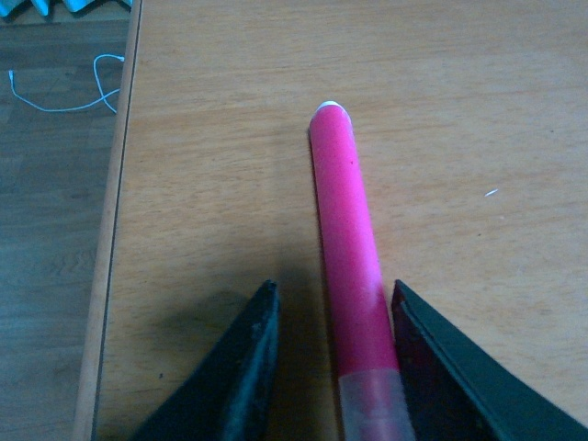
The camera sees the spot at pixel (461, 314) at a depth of 10 cm.
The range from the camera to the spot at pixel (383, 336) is 8 cm.
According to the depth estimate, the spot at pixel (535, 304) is 10 cm from the camera.
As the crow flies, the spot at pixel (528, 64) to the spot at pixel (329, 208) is 14 cm.
